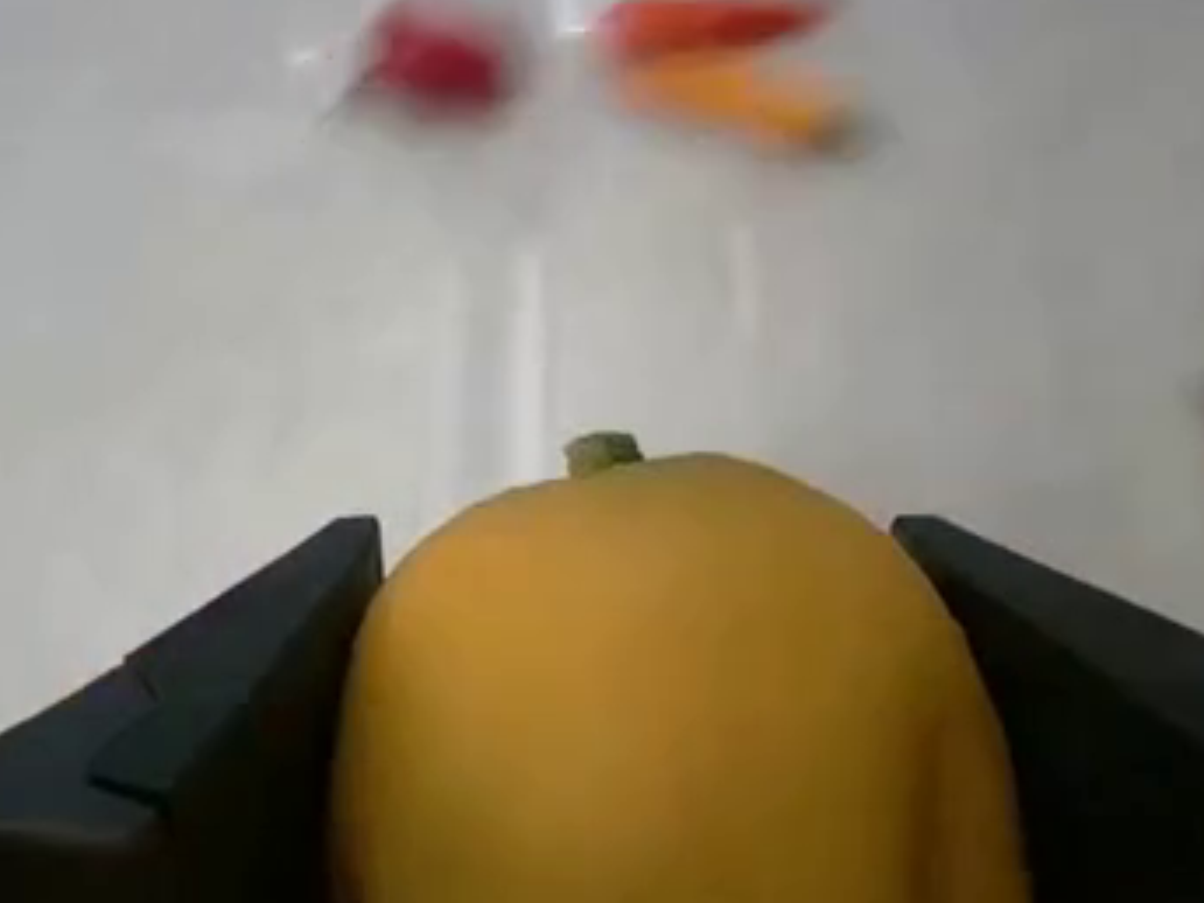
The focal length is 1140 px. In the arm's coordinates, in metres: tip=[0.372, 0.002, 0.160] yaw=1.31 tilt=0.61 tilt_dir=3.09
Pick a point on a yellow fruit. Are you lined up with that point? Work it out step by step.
Yellow fruit: pixel (680, 715)
Going straight down, the gripper lands at: (643, 591)
Offset right in the picture ≈ 0.004 m
Offset up in the picture ≈ -0.010 m
Picture right, in the arm's axes = (cos(yaw), sin(yaw)) = (cos(1.31), sin(1.31)) = (0.258, 0.966)
Picture up, in the arm's axes = (-sin(yaw), cos(yaw)) = (-0.966, 0.258)
Move = offset right × picture right + offset up × picture up = 0.004 × (0.258, 0.966) + (-0.010) × (-0.966, 0.258) = (0.011, 0.001) m
Target = tip + move = (0.372, 0.002) + (0.011, 0.001) = (0.383, 0.003) m
Length of the move = √(0.011² + 0.001²) = 0.011 m
Lined up (within 0.02 m)? 0.011 < 0.02, so yes
